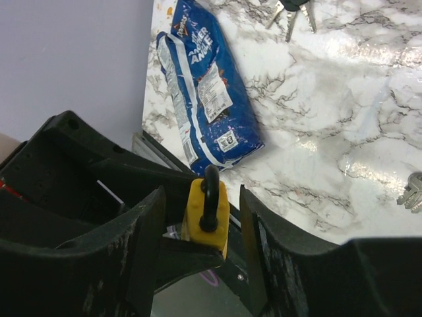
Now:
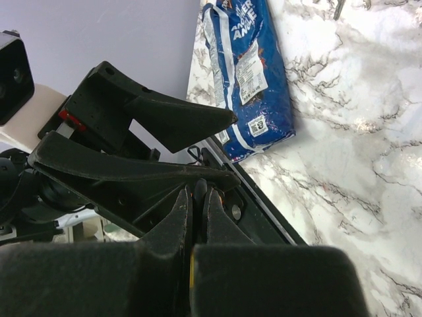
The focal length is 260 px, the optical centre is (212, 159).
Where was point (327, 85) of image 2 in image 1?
[287, 98]
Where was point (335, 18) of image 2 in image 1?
[287, 41]
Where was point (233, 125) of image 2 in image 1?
[201, 144]
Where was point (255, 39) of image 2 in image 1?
[213, 62]
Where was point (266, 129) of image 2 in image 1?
[236, 143]
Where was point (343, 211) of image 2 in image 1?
[317, 210]
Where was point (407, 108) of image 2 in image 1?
[359, 111]
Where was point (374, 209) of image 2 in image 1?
[344, 204]
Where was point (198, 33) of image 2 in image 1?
[150, 60]
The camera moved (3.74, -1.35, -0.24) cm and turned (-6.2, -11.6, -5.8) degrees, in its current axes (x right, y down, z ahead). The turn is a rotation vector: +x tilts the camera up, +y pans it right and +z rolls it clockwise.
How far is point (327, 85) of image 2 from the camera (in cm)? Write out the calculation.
Same point in image 1: (287, 98)
Lens distortion: small
With the camera's turn undone = (287, 98) rotated by (6.2, 11.6, 5.8) degrees = (360, 72)
Disparity in x = 360 − 327 = 33 px
Pixels from centre = 360 − 212 = 148 px
Depth = (focal length × move right − pixels from centre × move ahead) / disparity = (260 × 3.74 − 148 × (-0.24)) / 33 = (972.4 − (-35.52)) / 33 = 1007.92 / 33 = 30.5 cm
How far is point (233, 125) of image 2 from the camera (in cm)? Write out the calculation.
Same point in image 1: (201, 144)
Lens distortion: small
With the camera's turn undone = (201, 144) rotated by (6.2, 11.6, 5.8) degrees = (257, 117)
Disparity in x = 257 − 233 = 24 px
Pixels from centre = 257 − 212 = 45 px
Depth = (focal length × move right − pixels from centre × move ahead) / disparity = (260 × 3.74 − 45 × (-0.24)) / 24 = (972.4 − (-10.8)) / 24 = 983.2 / 24 = 41.0 cm
